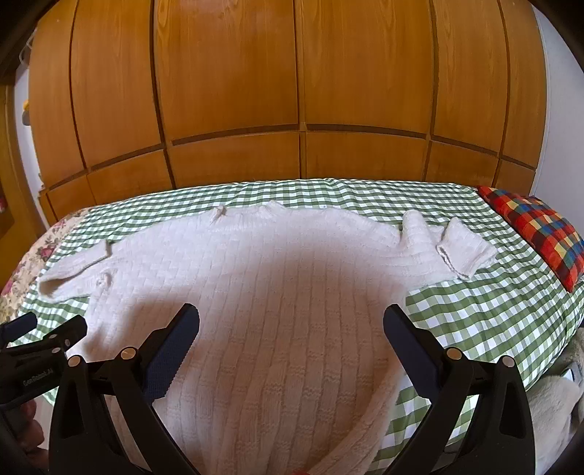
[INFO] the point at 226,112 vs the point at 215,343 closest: the point at 215,343
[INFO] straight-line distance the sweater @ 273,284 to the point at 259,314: 5.0 centimetres
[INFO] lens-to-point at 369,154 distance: 58.2 centimetres
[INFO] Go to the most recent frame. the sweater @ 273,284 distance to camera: 28.3 centimetres
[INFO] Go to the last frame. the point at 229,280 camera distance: 29.3 centimetres
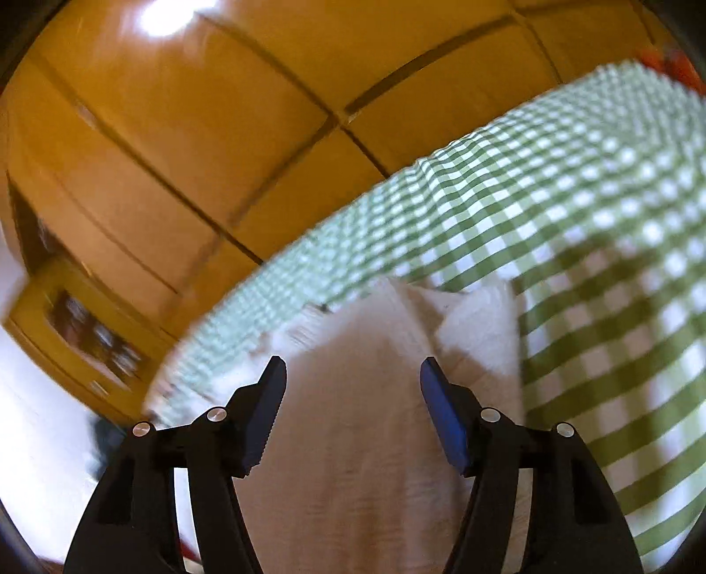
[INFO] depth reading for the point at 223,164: 47.8 centimetres
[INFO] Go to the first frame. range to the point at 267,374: 18.2 centimetres
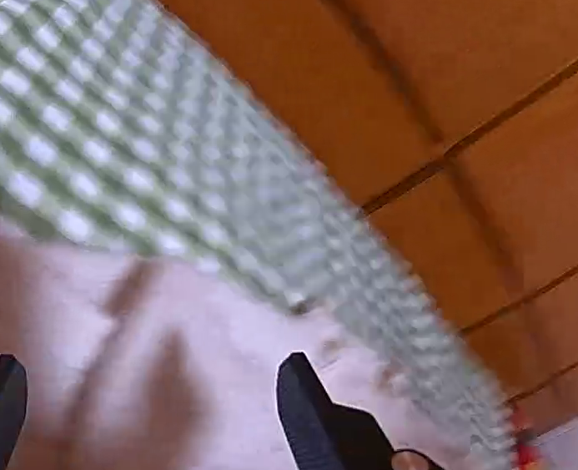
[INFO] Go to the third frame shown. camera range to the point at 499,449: 78.1 centimetres
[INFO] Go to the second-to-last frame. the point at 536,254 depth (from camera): 15.7 centimetres
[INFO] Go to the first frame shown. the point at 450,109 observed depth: 47.3 centimetres
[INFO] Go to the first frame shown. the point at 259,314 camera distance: 24.4 centimetres
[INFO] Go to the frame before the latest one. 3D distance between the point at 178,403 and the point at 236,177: 56.1 centimetres
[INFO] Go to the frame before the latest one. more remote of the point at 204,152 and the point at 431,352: the point at 204,152
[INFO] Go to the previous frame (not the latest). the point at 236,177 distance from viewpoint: 50.1 centimetres
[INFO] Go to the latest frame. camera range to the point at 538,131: 63.1 centimetres
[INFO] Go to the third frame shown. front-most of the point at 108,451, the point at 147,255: the point at 108,451
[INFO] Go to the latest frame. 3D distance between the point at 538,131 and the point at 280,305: 49.7 centimetres
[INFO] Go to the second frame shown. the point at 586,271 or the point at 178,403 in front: the point at 586,271
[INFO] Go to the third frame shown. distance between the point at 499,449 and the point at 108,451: 82.5 centimetres
